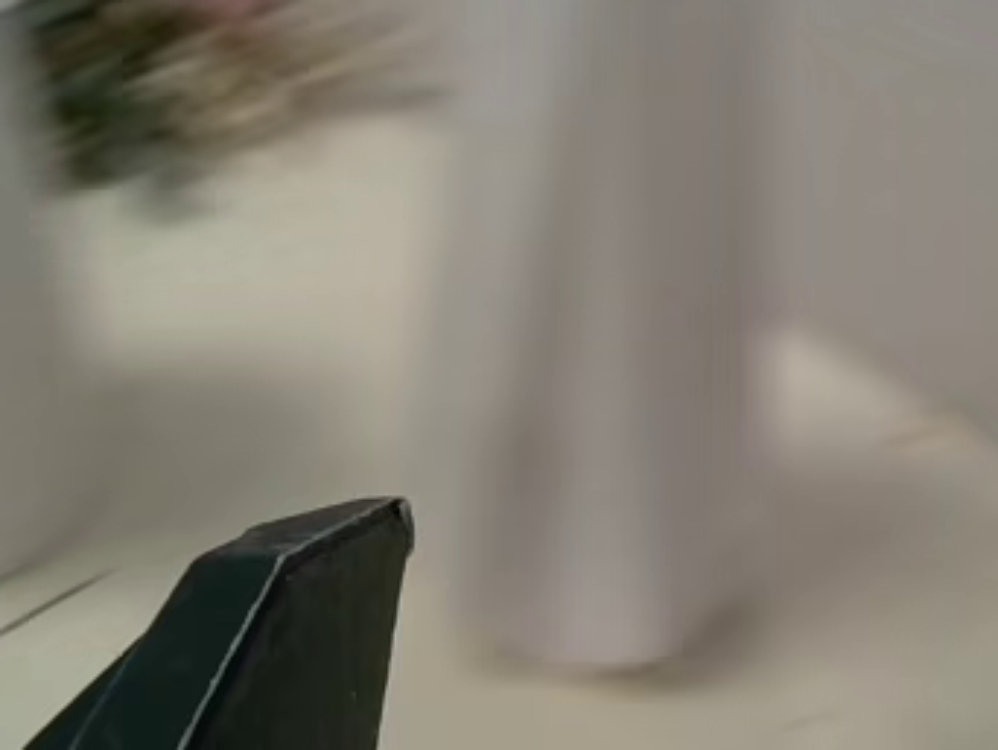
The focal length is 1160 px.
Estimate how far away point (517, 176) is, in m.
0.19
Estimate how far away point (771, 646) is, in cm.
25.9
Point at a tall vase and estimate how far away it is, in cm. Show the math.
Pixel: (617, 249)
Opposite edges: (444, 250), (756, 266)
Apparent span = √((756 − 444)² + (266 − 250)²) = 312 px
True span ≈ 5.5 cm
Distance = focal length × true span ÷ apparent span = 1160 × 5.5 ÷ 312 = 20.4 cm
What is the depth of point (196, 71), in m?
0.40
